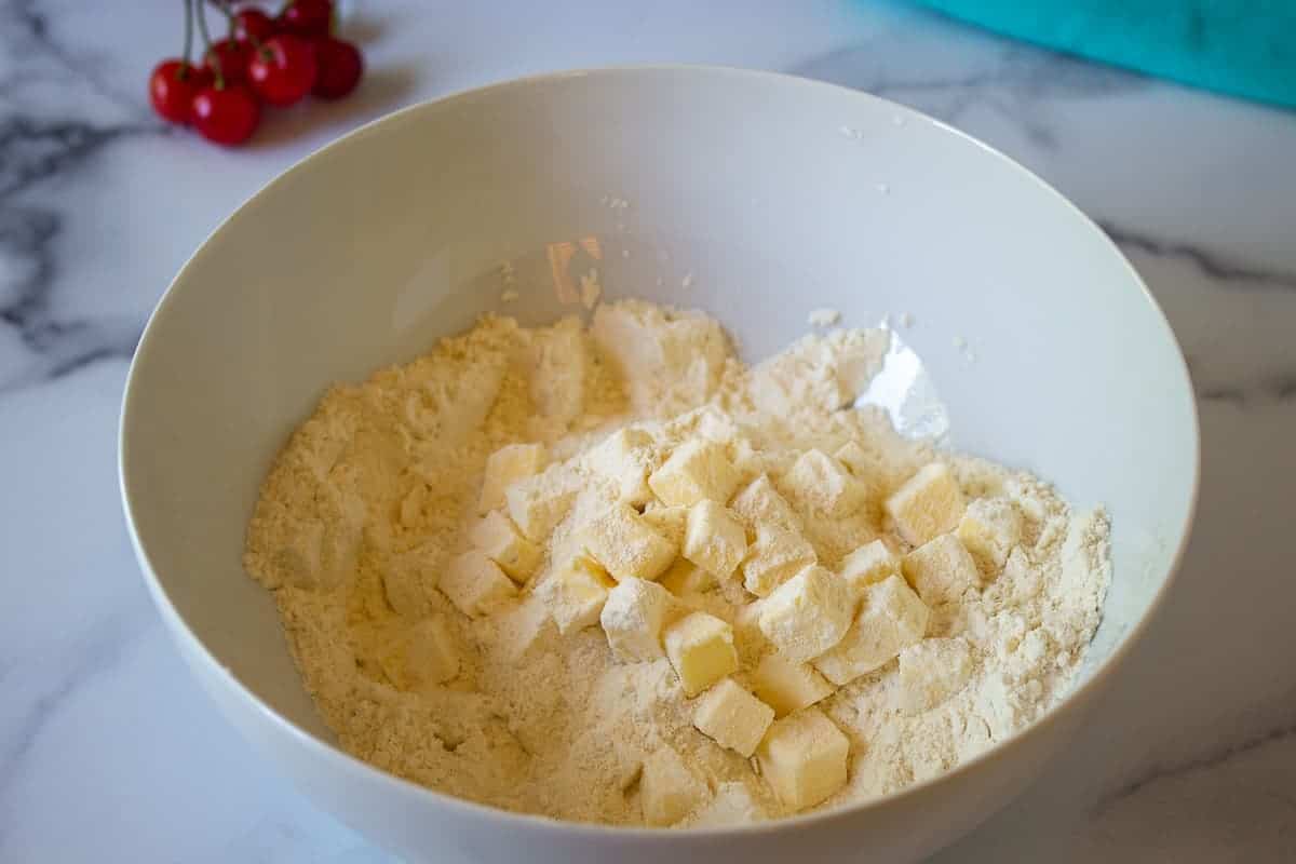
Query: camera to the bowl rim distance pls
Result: It's about 401 mm away.
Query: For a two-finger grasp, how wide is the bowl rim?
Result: The bowl rim: about 240 mm.
